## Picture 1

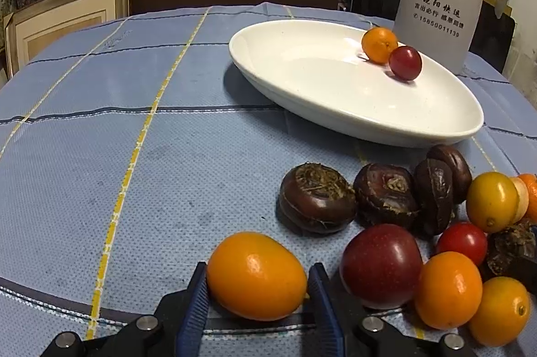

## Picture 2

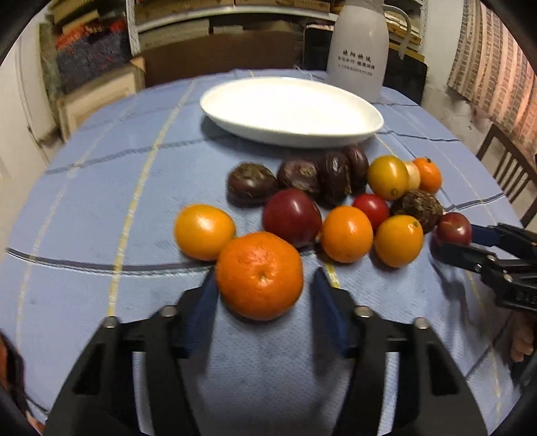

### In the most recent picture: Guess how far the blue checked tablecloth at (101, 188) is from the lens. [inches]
7.2

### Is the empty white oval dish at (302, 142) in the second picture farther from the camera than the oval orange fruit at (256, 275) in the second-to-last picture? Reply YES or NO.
YES

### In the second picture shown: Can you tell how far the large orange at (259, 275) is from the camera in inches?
3.6

